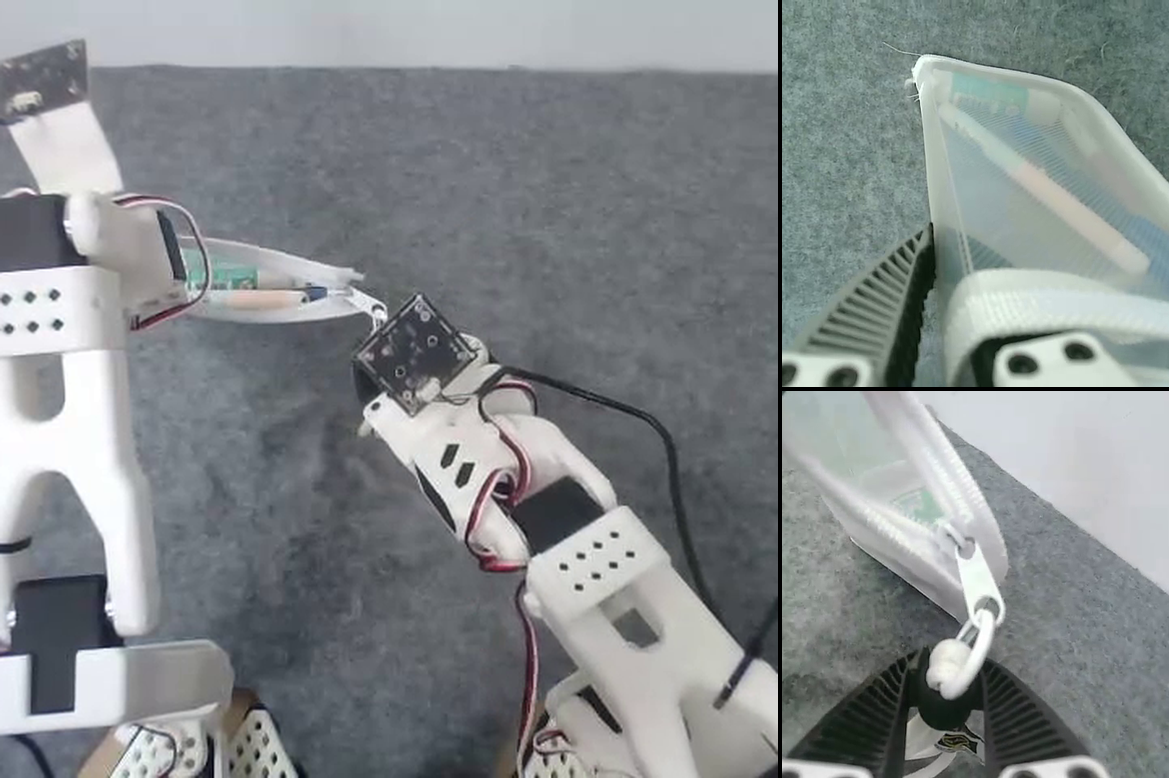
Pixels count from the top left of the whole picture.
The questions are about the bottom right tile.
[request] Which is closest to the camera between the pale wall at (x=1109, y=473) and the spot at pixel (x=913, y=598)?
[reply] spot at pixel (x=913, y=598)
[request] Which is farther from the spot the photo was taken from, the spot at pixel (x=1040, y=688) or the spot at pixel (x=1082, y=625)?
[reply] spot at pixel (x=1082, y=625)
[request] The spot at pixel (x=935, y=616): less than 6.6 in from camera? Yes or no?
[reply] No.
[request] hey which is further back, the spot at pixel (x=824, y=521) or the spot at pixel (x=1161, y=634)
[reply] spot at pixel (x=1161, y=634)
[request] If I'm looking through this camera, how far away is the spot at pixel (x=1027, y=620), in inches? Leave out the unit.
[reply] 12.7
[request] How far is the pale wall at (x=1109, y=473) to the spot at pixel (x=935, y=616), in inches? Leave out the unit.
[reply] 9.9
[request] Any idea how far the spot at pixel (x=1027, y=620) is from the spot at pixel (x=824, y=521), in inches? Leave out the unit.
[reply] 7.8
